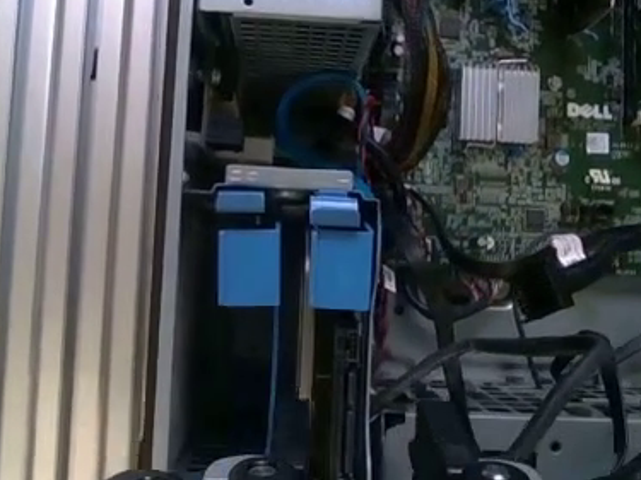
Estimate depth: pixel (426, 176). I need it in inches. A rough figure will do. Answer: 15
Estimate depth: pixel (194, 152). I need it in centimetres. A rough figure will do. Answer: 25
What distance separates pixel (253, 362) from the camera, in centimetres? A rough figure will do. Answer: 37
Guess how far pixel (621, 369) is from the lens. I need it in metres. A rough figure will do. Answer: 0.39
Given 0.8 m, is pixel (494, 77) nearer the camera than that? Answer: yes
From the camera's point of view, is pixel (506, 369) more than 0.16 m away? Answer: yes
